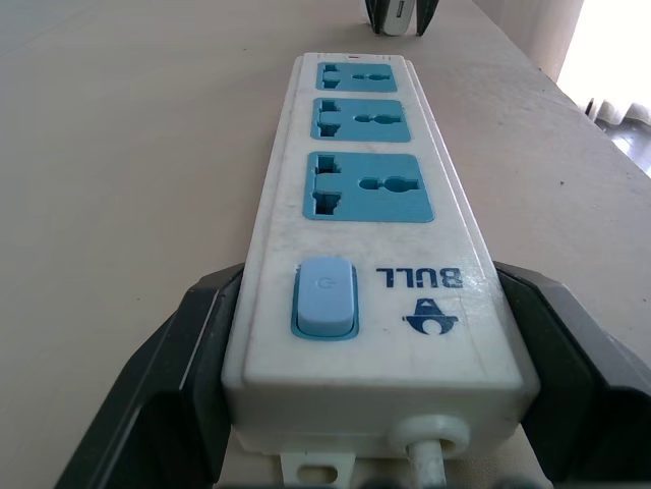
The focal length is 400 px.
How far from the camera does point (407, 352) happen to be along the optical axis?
2.82 inches

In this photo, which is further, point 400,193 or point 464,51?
point 464,51

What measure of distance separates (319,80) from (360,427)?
14.1 cm

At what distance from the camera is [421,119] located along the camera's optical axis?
14.5 cm

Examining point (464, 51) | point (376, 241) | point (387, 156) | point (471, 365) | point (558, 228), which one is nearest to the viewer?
point (471, 365)

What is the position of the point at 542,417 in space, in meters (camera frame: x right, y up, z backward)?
(0.037, -0.029, -0.068)

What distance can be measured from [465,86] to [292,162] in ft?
0.60

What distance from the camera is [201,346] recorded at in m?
0.07

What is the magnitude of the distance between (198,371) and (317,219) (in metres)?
0.05

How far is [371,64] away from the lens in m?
0.19

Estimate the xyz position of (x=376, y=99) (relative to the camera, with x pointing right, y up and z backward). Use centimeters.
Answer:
(2.0, 5.7, -15.6)

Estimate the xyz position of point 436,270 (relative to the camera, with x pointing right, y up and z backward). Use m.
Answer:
(0.024, -0.005, -0.086)

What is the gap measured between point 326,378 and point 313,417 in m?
0.01

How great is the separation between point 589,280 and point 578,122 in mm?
127

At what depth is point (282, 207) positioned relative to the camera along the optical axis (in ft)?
0.34

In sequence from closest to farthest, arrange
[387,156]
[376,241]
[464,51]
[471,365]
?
[471,365], [376,241], [387,156], [464,51]

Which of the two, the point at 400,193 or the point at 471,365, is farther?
the point at 400,193

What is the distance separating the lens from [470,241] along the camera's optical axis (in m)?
0.09

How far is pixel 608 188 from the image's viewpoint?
0.565 ft

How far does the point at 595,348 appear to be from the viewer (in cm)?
6.2

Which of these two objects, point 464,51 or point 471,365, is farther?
point 464,51

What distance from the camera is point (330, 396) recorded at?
0.226 feet
